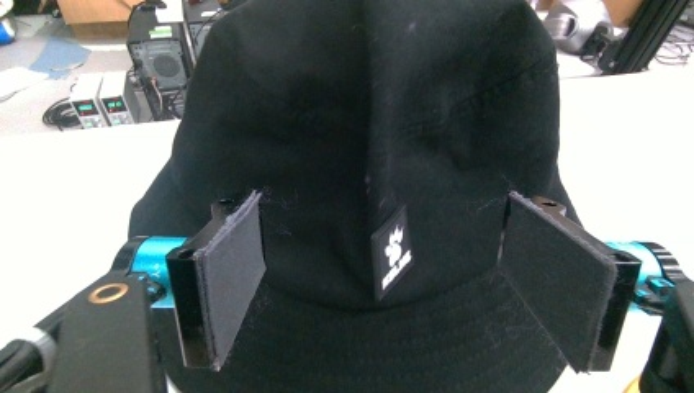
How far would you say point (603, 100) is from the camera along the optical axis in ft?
1.530

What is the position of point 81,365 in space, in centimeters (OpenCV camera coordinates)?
(-3.6, 2.3, 4.7)

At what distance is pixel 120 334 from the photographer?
5.3cm

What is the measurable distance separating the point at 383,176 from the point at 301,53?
0.062 m

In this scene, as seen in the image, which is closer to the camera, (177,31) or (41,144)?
(41,144)

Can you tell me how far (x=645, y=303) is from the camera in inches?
2.78

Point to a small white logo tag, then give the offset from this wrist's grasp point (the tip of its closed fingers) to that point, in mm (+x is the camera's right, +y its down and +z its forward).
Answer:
(393, 252), offset (9, 17, 32)

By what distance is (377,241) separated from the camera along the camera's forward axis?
0.433 ft

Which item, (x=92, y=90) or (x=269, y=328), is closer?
(x=269, y=328)

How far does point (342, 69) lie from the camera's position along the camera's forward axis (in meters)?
0.140

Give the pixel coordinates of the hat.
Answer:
(369, 105)

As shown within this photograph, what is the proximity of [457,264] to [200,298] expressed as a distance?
133 mm

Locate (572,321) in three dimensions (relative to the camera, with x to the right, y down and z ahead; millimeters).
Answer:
(50, 28, 77)

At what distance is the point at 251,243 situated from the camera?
9.5 centimetres

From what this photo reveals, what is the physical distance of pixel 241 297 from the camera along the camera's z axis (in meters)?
0.088

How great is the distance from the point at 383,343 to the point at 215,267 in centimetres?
11.4

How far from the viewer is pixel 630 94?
0.487 metres

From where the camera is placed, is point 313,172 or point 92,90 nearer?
point 313,172

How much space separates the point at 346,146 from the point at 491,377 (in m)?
0.131
